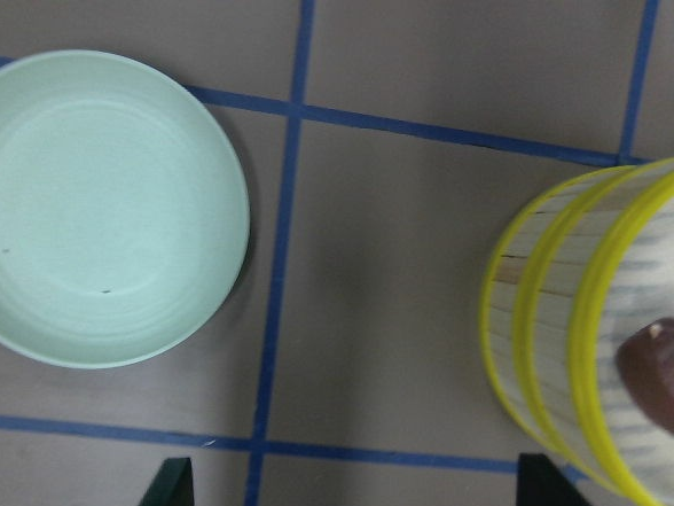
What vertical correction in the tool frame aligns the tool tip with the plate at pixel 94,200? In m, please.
About 0.088m up.
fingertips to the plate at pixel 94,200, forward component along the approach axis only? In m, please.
0.207m ahead.
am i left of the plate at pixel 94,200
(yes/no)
No.
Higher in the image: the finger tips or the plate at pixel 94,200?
In the image, the plate at pixel 94,200 appears higher than the finger tips.
